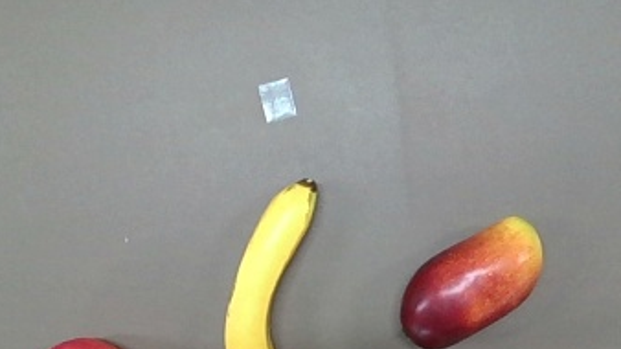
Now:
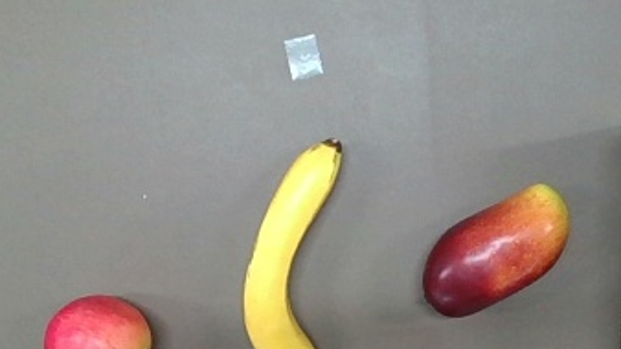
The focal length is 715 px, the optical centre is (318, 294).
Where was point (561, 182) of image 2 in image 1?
[533, 214]
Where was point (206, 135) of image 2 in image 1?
[185, 178]
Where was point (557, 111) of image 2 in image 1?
[526, 145]
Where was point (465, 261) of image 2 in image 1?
[441, 295]
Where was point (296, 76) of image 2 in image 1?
[271, 118]
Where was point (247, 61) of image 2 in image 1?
[222, 106]
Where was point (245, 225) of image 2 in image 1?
[225, 264]
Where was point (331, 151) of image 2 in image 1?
[306, 191]
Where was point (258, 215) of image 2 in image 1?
[237, 255]
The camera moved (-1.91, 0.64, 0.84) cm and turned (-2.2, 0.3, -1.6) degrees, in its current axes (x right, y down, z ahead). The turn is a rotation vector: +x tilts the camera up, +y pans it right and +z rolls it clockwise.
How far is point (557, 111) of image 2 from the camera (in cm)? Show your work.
In image 1: (526, 145)
Lens distortion: small
Without the rotation = (526, 145) rotated by (2.2, -0.3, 1.6) degrees = (528, 122)
Parallax in x = 528 − 557 = -29 px
Pixels from centre = 528 − 318 = 210 px
Depth = (focal length × move right − pixels from centre × move ahead) / parallax = (715 × (-1.91) − 210 × 0.84) / (-29) = (-1365.65 − 176.4) / (-29) = -1542.05 / (-29) = 53.2 cm
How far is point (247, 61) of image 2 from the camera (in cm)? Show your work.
In image 1: (222, 106)
Lens distortion: small
Without the rotation = (222, 106) rotated by (2.2, -0.3, 1.6) degrees = (223, 73)
Parallax in x = 223 − 247 = -24 px
Pixels from centre = 223 − 318 = -95 px
Depth = (focal length × move right − pixels from centre × move ahead) / parallax = (715 × (-1.91) − (-95) × 0.84) / (-24) = (-1365.65 − (-79.8)) / (-24) = -1285.85 / (-24) = 53.6 cm
